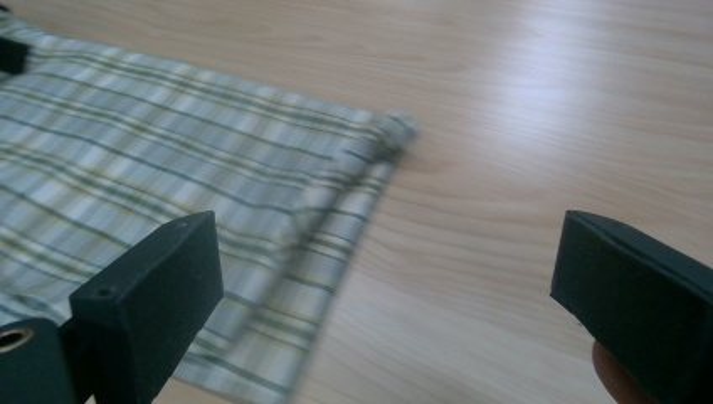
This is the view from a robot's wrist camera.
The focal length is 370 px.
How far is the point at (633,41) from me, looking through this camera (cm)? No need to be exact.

About 28 cm

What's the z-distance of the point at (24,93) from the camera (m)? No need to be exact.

About 0.26 m

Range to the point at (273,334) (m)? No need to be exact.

About 0.15 m

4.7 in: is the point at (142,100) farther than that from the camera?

Yes

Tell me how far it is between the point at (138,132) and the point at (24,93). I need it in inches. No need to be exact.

About 4 in

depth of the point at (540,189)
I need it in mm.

About 197 mm

